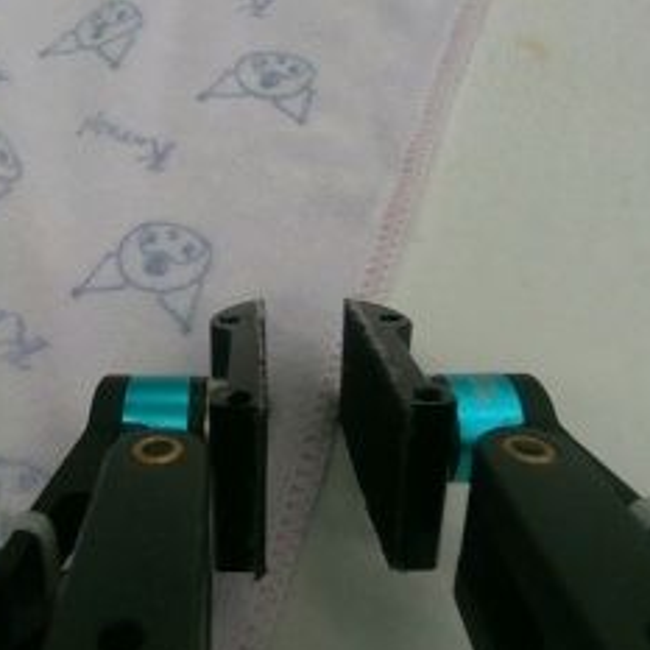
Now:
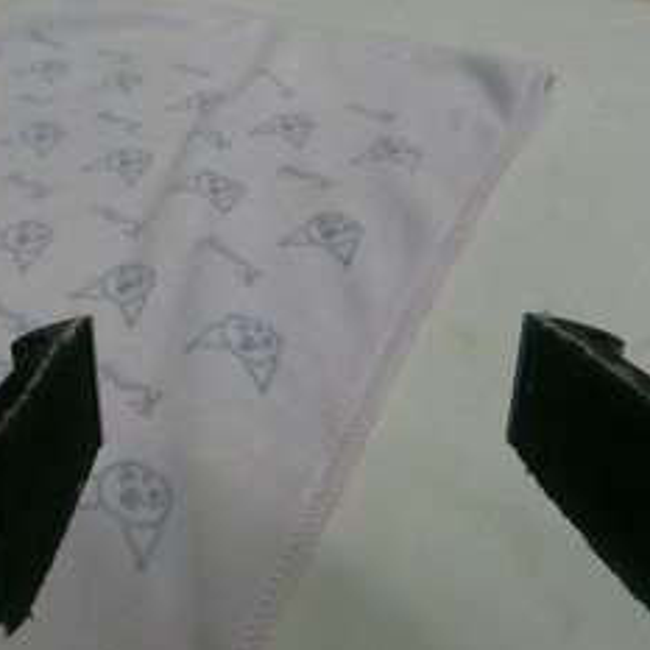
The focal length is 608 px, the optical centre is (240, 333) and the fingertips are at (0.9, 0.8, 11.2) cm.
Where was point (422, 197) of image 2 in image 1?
out of view
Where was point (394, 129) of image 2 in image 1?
out of view
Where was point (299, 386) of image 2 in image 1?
[345, 111]
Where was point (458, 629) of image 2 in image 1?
[579, 349]
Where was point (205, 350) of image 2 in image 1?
[222, 98]
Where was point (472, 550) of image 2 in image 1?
[581, 270]
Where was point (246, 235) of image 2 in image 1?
out of view
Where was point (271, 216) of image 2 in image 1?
out of view
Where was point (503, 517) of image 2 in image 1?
[612, 231]
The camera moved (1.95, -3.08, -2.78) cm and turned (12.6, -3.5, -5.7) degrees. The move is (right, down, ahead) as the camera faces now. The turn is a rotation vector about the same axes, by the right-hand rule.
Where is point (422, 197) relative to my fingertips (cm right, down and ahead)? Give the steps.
Match in image 1: out of view, so can't triangulate
Estimated depth ≈ 23.6 cm
Right of the camera = (x - centre x) × depth / focal length = (422 - 240) × 23.6 / 608 = 7.1 cm
Down from the camera = (y - centre y) × depth / focal length = (197 - 333) × 23.6 / 608 = -5.3 cm
From the fingertips = (right, down, depth) - fingertips = (7.1, -5.3, 23.6) - (0.9, 0.8, 11.2) = (6.2, -6.1, 12.4) cm
If I closed now, would that point be between the fingertips? no
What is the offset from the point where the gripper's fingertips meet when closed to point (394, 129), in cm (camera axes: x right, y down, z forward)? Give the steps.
Match in image 1: out of view, so can't triangulate
Estimated depth ≈ 27.2 cm
Right of the camera = (x - centre x) × depth / focal length = (394 - 240) × 27.2 / 608 = 6.9 cm
Down from the camera = (y - centre y) × depth / focal length = (129 - 333) × 27.2 / 608 = -9.1 cm
From the fingertips = (right, down, depth) - fingertips = (6.9, -9.1, 27.2) - (0.9, 0.8, 11.2) = (6.0, -9.9, 16.0) cm
If I closed now, would that point be between the fingertips? no
